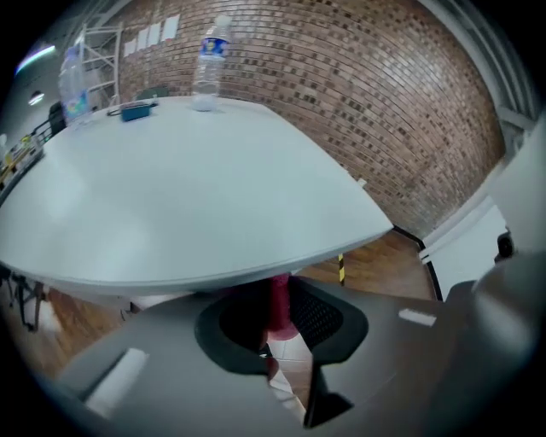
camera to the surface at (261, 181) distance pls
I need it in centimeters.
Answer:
Roughly 8.7 cm from the viewpoint.
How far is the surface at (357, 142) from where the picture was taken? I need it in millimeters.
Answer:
967 mm, roughly.
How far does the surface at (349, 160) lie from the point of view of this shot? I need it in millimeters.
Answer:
1110 mm, roughly.
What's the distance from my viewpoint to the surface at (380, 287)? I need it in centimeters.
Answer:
It's 89.3 cm away.
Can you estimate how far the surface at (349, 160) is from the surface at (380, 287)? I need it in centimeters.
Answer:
Straight line: 124.6 cm.
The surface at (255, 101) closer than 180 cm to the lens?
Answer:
yes
